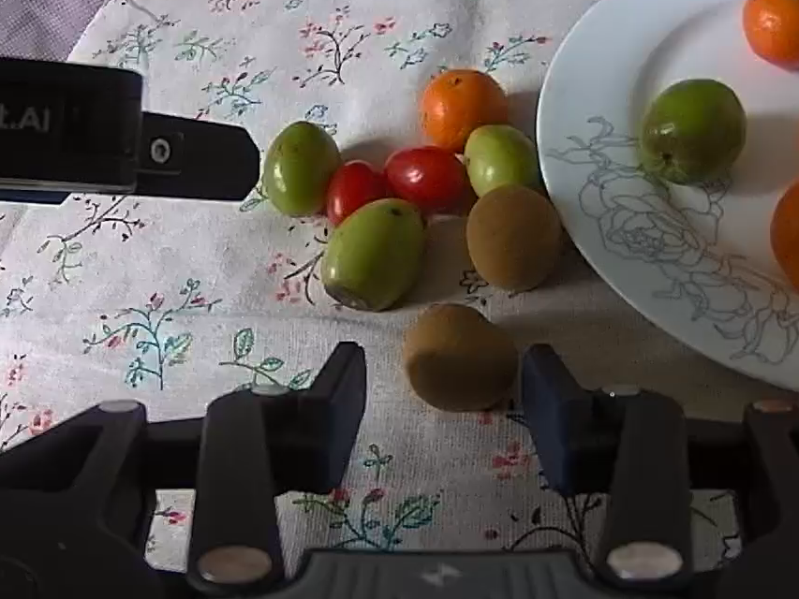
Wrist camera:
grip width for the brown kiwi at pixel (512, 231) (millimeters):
26
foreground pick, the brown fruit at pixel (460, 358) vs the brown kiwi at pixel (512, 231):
brown fruit
